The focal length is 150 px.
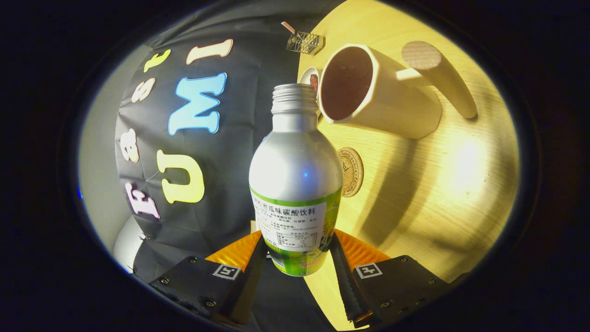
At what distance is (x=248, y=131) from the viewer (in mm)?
619

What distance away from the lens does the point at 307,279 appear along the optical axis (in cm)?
46.0

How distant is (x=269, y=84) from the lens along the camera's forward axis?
1.888 ft

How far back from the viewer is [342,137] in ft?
0.930

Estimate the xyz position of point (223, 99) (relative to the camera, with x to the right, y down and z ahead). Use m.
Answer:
(-0.347, -0.375, 0.548)

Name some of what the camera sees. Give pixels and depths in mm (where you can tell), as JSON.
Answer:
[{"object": "small clear wire-like holder", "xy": [304, 42]}, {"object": "small white dish", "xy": [307, 74], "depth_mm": 373}, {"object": "wooden table", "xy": [451, 193]}, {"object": "silver bottle", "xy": [295, 170], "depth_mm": 75}, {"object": "thick wooden handle", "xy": [438, 74]}, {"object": "white cup", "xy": [382, 92], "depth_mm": 77}]

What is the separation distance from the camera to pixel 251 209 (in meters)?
0.721

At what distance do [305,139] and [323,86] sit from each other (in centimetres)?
11.0

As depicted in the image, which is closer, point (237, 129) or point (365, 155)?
point (365, 155)

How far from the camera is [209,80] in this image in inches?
19.44

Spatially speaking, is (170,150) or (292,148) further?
(170,150)

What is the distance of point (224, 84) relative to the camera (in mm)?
524

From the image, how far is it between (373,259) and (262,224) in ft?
0.274

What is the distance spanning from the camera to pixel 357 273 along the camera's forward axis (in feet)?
0.200

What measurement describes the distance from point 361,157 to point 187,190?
2.567 feet

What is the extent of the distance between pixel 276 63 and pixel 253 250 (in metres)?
0.812

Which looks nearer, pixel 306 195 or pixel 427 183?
pixel 306 195

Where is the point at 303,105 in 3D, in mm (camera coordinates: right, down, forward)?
(2, -42, 76)
